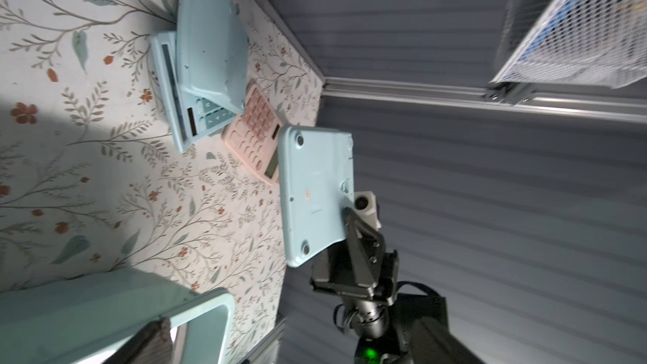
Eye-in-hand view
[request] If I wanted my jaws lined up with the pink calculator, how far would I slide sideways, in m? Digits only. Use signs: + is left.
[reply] +0.062
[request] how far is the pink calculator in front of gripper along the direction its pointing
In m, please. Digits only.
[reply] 0.376
